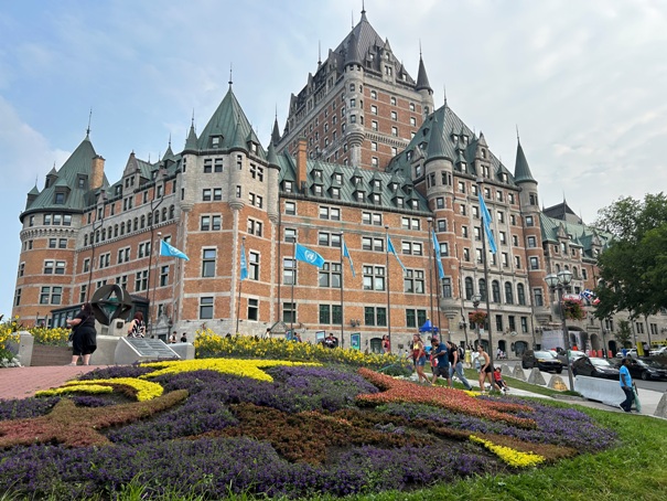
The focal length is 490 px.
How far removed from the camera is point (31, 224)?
185 ft

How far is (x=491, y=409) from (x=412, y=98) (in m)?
72.3

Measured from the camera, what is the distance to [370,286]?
5025 centimetres

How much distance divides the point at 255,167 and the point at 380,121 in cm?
3273

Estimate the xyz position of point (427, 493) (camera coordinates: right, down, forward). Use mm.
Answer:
(1190, 3088, 6230)

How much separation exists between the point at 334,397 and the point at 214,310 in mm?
31850

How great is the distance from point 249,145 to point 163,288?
1562cm

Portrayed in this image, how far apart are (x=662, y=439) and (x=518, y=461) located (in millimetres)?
5036

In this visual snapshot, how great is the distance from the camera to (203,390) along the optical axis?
35.7ft

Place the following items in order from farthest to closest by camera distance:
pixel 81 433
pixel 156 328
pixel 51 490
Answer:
pixel 156 328 > pixel 81 433 > pixel 51 490

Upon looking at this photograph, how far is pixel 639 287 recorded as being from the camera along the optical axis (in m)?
45.6

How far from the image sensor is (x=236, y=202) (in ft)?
144

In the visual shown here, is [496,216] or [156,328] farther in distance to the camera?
[496,216]

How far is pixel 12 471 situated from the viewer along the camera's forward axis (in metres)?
5.87

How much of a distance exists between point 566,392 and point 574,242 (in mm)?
61356

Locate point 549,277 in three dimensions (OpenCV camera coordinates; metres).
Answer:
(10.65, 1.33, 24.17)

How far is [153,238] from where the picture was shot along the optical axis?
4800cm

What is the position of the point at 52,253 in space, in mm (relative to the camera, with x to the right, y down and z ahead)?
(-31343, 307, 54688)

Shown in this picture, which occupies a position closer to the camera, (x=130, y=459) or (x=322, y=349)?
(x=130, y=459)

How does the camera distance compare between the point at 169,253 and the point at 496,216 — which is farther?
the point at 496,216

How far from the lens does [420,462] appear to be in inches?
285

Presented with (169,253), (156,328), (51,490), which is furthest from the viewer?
(156,328)

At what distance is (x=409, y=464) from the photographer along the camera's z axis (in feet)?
23.6
